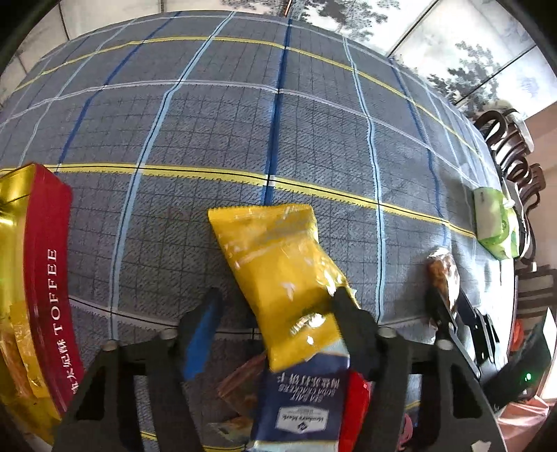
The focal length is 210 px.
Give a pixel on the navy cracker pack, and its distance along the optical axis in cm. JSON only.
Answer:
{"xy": [303, 403], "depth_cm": 8.8}

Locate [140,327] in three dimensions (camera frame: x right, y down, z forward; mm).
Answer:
(-92, 61, 114)

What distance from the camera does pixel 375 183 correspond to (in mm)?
182

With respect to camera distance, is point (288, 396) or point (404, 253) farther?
point (404, 253)

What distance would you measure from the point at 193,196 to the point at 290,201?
0.071m

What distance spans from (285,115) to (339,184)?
80 mm

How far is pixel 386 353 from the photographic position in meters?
0.060

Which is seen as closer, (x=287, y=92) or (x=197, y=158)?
(x=197, y=158)

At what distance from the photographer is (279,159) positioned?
0.530 feet

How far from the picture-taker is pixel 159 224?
131 mm

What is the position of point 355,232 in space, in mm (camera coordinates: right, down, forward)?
(63, -3, 166)

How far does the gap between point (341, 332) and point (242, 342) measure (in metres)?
0.072

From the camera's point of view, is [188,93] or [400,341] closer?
[400,341]

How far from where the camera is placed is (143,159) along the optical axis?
0.445 feet

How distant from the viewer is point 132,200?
0.422ft

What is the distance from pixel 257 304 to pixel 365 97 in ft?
0.871

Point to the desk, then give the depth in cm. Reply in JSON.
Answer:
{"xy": [244, 122], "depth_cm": 16.2}

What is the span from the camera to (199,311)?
88 millimetres

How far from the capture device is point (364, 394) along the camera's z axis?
91mm

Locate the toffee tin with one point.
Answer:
(49, 289)

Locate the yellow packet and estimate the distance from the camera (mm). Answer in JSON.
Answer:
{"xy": [279, 278], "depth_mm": 110}
